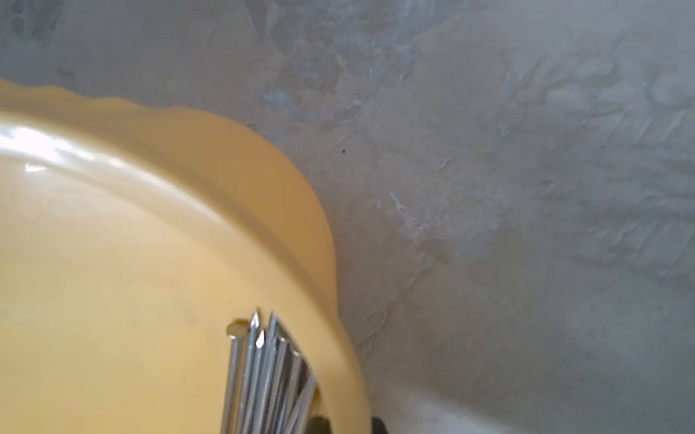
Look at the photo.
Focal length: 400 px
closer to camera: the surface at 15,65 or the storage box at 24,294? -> the storage box at 24,294
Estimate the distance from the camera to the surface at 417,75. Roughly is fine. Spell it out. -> one hundred fifty-one millimetres
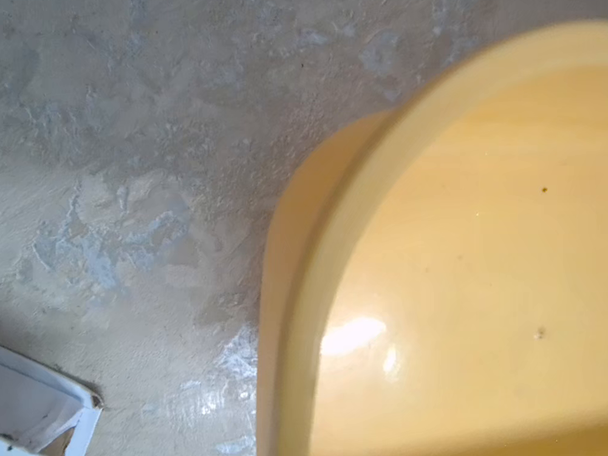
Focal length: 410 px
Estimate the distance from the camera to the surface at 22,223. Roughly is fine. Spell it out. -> one hundred sixty-seven millimetres
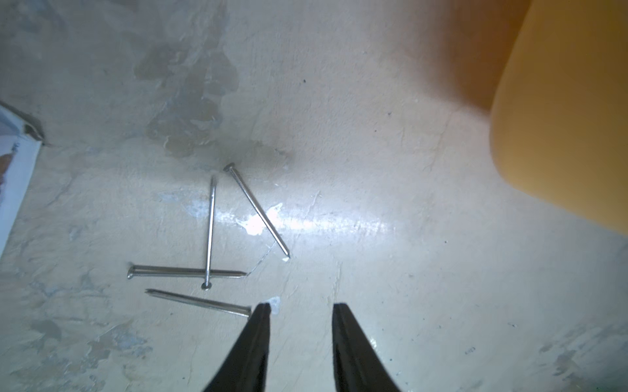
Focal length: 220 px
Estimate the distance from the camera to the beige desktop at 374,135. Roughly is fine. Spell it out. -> one hundred thirty-five millimetres
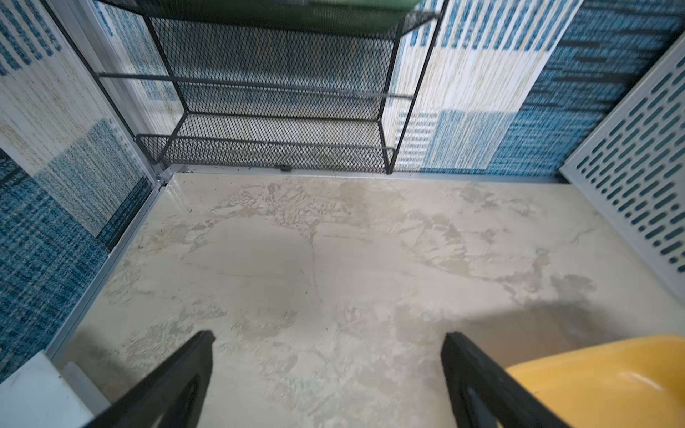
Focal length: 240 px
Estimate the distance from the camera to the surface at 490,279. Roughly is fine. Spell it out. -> three hundred six millimetres
